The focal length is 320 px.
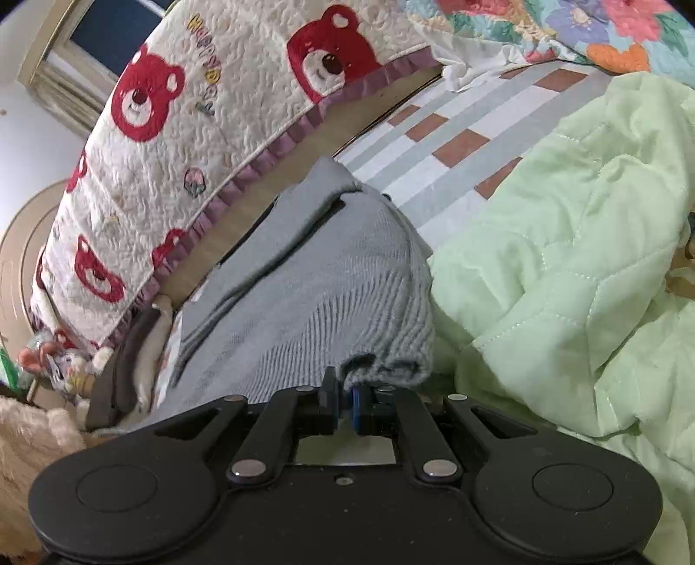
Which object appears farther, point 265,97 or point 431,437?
point 265,97

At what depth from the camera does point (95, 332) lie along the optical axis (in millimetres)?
918

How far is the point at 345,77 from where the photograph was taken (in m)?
0.561

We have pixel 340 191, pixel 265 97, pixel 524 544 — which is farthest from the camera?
pixel 265 97

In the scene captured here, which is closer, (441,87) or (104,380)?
(441,87)

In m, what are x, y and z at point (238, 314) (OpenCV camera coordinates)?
(-0.173, 0.024, 0.512)

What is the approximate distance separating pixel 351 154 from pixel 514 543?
687mm

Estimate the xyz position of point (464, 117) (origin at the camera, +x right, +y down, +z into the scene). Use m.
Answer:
(0.185, -0.279, 0.414)

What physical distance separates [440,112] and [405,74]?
22.0 centimetres

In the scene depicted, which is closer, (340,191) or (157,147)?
(340,191)

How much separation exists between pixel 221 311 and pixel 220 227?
12.91 inches

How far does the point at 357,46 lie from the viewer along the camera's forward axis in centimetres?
53.6

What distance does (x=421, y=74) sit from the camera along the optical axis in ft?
1.951

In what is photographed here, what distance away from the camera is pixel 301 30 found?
0.495 m

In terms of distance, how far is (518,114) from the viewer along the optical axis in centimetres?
32.7

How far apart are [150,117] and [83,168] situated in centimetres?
27.8

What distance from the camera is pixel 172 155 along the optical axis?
65.0 cm

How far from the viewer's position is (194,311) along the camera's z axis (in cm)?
68.7

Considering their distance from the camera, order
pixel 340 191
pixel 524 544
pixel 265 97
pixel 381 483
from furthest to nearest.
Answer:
pixel 265 97
pixel 340 191
pixel 381 483
pixel 524 544

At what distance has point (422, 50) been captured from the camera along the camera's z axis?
1.765ft

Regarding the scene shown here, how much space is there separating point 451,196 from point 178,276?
824 mm

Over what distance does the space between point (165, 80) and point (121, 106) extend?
0.468 feet

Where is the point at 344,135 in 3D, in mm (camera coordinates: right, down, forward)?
(3, -382, 685)
